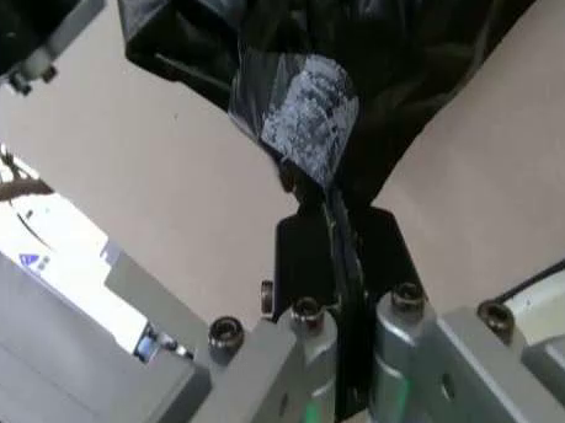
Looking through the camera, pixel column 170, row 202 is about 62 cm away.
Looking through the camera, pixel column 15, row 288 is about 117 cm away.
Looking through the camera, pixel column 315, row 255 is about 11 cm away.
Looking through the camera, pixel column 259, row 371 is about 7 cm away.
